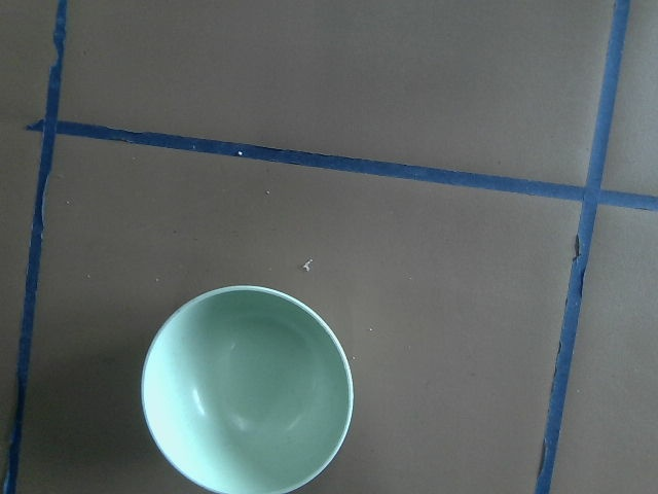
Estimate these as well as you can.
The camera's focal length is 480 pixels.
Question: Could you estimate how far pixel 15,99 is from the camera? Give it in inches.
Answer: 14.0

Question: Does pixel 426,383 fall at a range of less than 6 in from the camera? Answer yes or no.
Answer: no

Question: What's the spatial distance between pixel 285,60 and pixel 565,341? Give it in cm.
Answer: 28.0

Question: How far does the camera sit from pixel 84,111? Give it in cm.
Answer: 35.1

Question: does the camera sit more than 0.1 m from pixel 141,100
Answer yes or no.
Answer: yes

